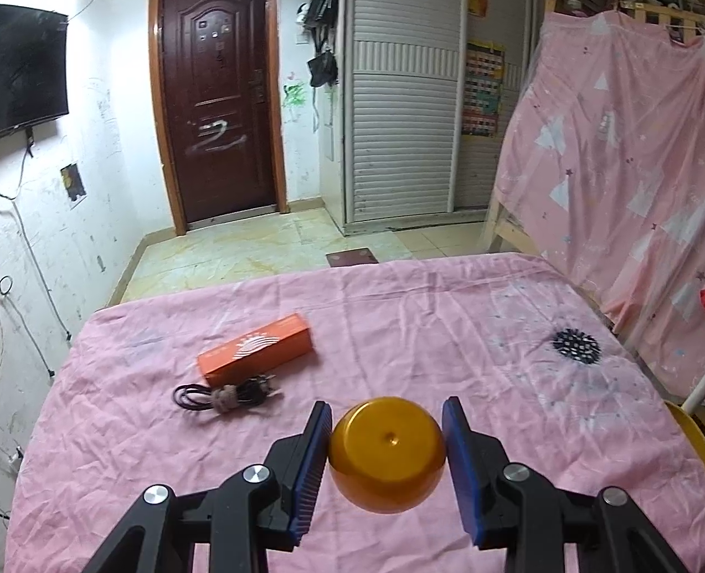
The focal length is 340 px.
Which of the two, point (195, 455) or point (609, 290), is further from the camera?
point (609, 290)

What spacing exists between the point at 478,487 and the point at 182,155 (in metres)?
2.682

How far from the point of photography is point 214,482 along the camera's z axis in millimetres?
177

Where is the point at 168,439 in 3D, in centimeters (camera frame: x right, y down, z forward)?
(-13.6, 10.5, 20.2)

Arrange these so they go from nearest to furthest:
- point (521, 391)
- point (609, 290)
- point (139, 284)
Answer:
point (521, 391) → point (609, 290) → point (139, 284)

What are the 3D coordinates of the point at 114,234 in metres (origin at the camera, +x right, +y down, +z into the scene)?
(-1.527, -0.376, 1.781)

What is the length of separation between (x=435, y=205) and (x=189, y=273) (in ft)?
5.473

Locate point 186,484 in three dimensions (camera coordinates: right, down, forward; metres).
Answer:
(-0.112, 0.123, 0.174)

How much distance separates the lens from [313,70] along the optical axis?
164.5 centimetres

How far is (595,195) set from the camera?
1.121m

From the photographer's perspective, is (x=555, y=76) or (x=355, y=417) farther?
(x=555, y=76)

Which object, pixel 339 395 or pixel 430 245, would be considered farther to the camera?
pixel 430 245

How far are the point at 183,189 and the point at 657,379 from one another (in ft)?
9.879

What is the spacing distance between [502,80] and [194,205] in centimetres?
241.6

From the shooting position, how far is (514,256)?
0.378 m

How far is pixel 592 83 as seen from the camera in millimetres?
1005

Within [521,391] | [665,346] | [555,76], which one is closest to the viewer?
[521,391]

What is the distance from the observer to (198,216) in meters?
2.461

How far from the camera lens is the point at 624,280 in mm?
981

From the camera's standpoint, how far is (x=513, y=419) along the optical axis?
20.9 cm

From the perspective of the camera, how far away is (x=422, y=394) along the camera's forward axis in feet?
0.771

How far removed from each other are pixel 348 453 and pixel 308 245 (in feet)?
6.796

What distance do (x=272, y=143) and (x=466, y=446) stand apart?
8.376 feet
